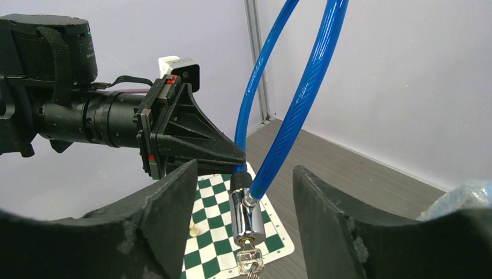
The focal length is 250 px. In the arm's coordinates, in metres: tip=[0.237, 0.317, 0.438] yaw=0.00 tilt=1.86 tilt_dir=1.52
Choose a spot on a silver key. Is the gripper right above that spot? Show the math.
Silver key: pixel (249, 260)
Spot straight below the gripper: (256, 231)
Error right in the image ≈ -0.006 m
Error up in the image ≈ -0.020 m
Image right, in the arm's axes = (cos(yaw), sin(yaw)) = (cos(0.00), sin(0.00)) = (1.000, 0.000)
Image up, in the arm's axes = (-sin(yaw), cos(yaw)) = (0.000, 1.000)
Move = error right * image right + error up * image up = -0.006 * (1.000, 0.000) + (-0.020) * (0.000, 1.000) = (-0.006, -0.020) m
Goal = tip + move = (0.237, 0.317) + (-0.006, -0.020) = (0.231, 0.297) m
Distance to move = sqrt((-0.006)^2 + (-0.020)^2) = 0.021 m
Lined up (within 0.02 m)? 0.021 >= 0.02, so no
